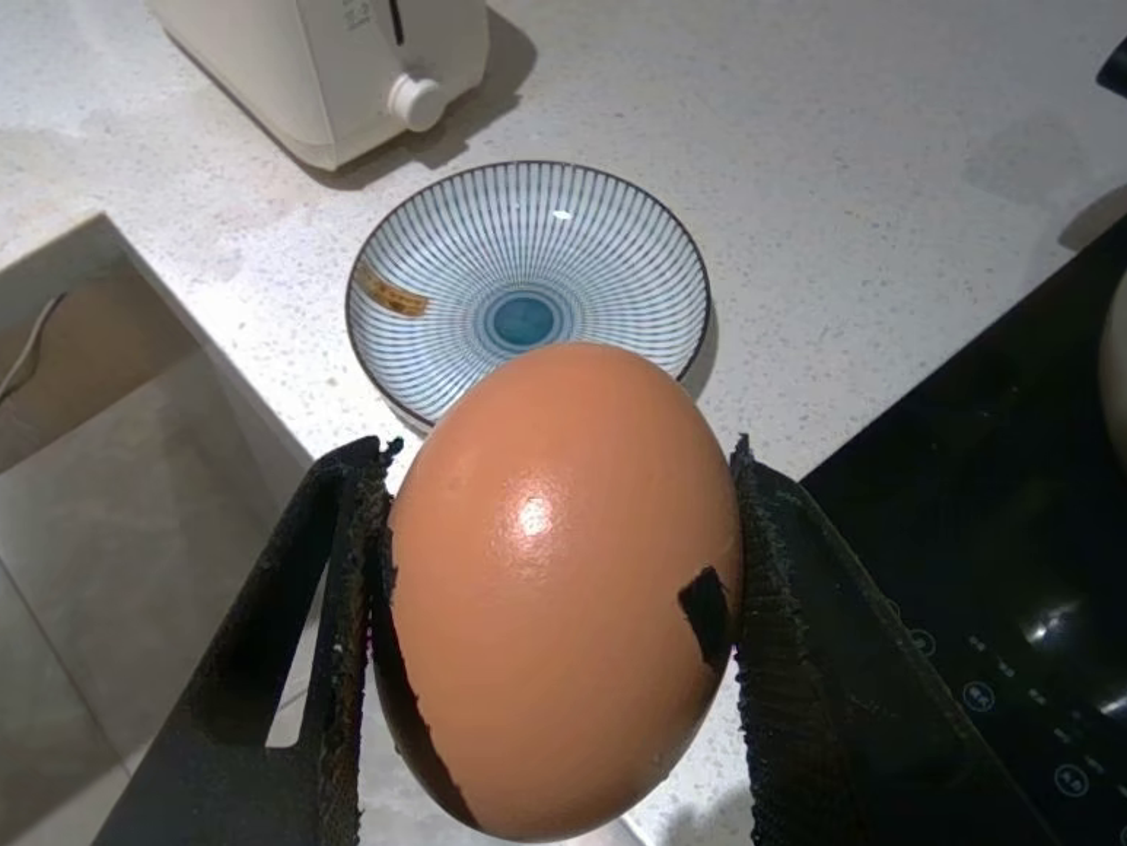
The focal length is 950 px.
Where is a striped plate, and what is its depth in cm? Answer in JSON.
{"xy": [527, 257], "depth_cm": 51.0}
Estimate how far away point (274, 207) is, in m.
0.554
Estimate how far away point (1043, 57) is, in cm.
56.9
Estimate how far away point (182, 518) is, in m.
1.434
